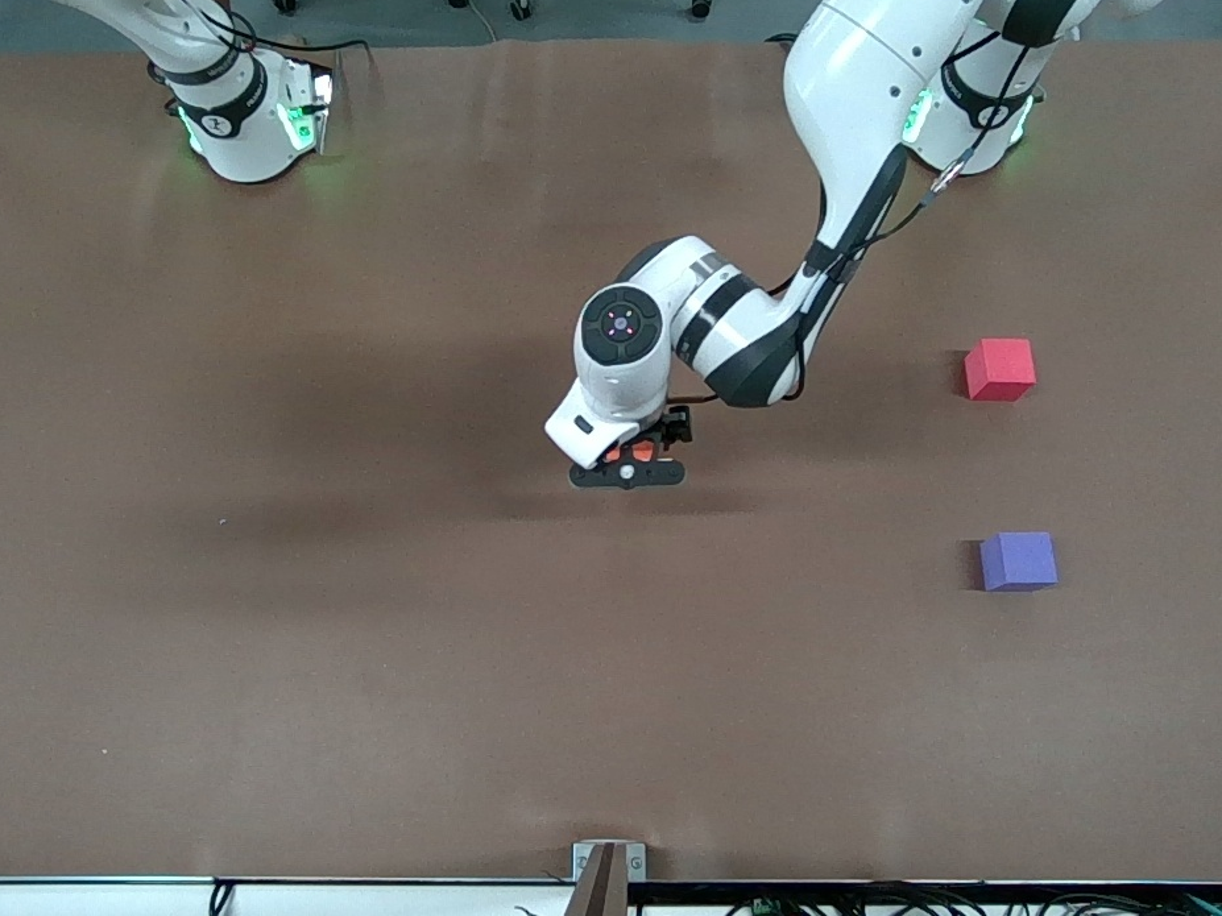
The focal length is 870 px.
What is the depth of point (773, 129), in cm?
131.4
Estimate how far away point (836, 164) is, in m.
0.70
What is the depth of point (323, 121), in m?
1.34
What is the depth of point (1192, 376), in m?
1.16
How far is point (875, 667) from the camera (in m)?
1.03
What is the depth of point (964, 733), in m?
1.00
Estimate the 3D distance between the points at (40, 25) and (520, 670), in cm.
254.3
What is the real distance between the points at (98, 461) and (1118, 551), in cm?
130.9
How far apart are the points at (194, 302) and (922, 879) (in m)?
1.18
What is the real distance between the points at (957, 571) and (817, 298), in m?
0.51
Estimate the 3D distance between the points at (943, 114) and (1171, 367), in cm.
46.0
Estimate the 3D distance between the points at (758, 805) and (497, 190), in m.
0.90
